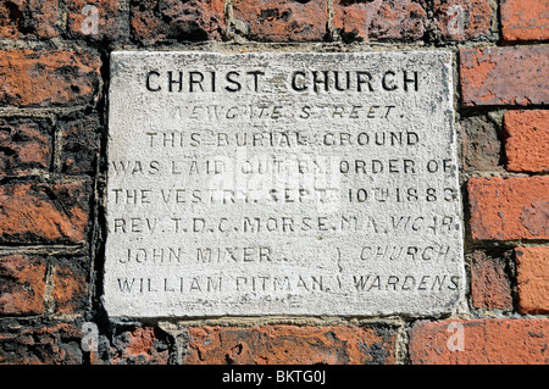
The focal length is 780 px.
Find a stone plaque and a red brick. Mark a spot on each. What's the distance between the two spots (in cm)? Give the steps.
Stone plaque: pixel (282, 185), depth ≈ 86.3 cm
Red brick: pixel (290, 344), depth ≈ 84.9 cm
Difference in the image plane ≈ 17.3 cm
Depth difference = 86.3 − 84.9 = 1.4 cm
Total distance = √(difference in the image plane² + depth difference²) = √(17.3² + 1.4²) = 17.4 cm
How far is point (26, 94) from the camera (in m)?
0.877
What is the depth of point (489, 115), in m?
0.872
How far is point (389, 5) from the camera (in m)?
0.890
